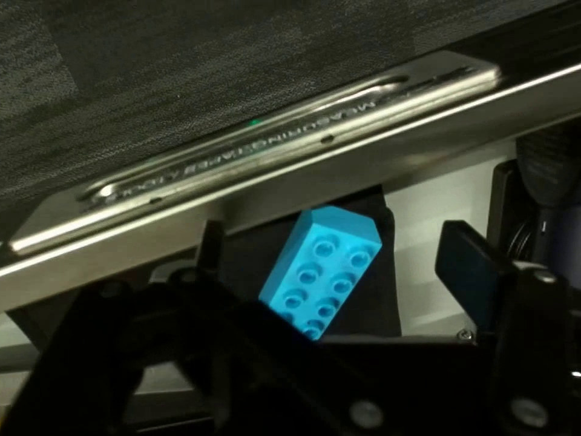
- delta depth point column 39, row 140 vs point column 6, row 278 in cm? Digits only.
= 83.7
- Tell me if the drawer located at column 434, row 151 is nearer to the camera than 7 cm.
= no
- From this vantage point, how far off is point column 486, row 53 in cm? Digits only.
= 16.5
- Say the depth of the handle strip located at column 253, row 151. Answer in cm. Digits only.
= 15.4
- Need depth of point column 399, row 21 from the camera. Answer in cm. Digits only.
= 98.5
- Taking 24 cm as the threshold, is point column 407, row 116 beyond it from the camera?
= no
- Tell me how far into the scene point column 494, row 183 sits, measured from the camera. Answer in cm. Digits only.
= 24.3
